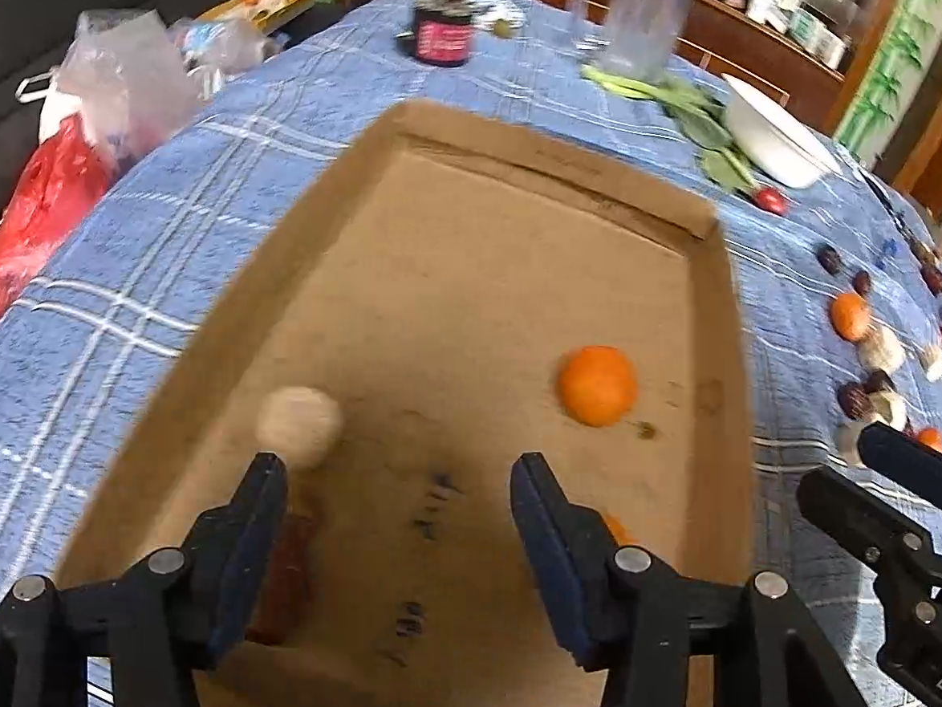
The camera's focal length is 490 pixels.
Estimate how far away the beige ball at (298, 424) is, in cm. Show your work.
Physical size ≈ 2.9 cm
Edge pixels: (263, 400), (331, 448)
Size in pixels = √((331 - 263)² + (448 - 400)²) = 83 px
Distance from the camera = focal length · physical size / size in pixels = 490 · 2.9 / 83 = 17.1 cm
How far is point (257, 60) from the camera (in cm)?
82.3
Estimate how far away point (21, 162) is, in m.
0.663
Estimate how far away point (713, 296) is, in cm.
22.2
